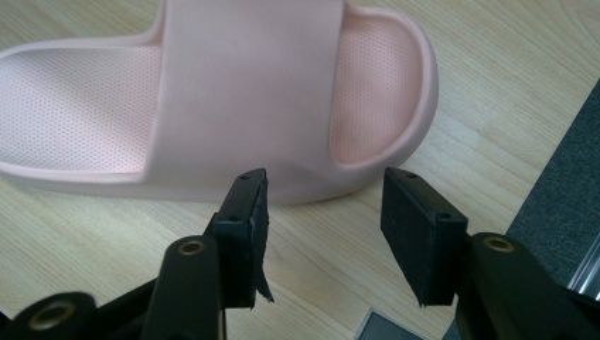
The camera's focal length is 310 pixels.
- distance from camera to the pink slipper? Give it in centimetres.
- 13.6 cm.
